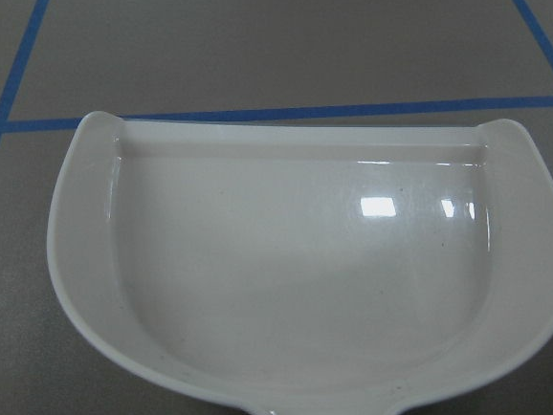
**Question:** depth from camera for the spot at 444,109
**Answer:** Approximately 11.8 inches

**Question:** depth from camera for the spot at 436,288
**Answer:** Approximately 9.1 inches

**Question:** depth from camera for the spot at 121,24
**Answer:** Approximately 13.9 inches

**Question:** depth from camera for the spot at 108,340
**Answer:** Approximately 7.6 inches

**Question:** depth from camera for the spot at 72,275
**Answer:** Approximately 8.3 inches

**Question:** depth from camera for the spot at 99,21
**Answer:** Approximately 14.0 inches

